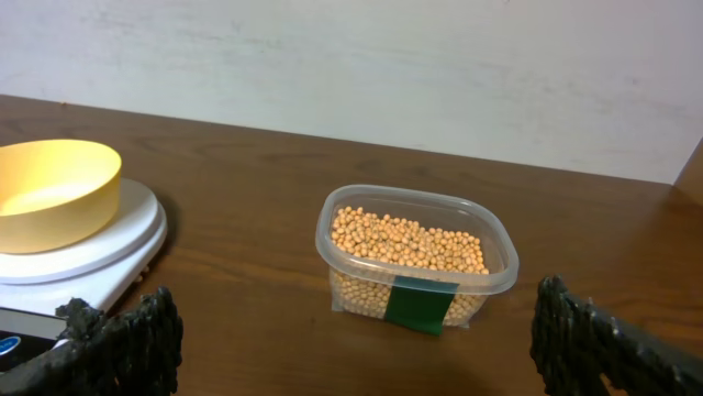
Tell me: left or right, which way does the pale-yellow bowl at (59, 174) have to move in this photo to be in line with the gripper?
right
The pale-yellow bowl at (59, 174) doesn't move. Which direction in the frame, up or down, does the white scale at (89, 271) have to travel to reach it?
up
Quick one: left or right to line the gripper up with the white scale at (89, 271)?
left
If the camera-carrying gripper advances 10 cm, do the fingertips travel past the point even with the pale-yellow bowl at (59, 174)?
no
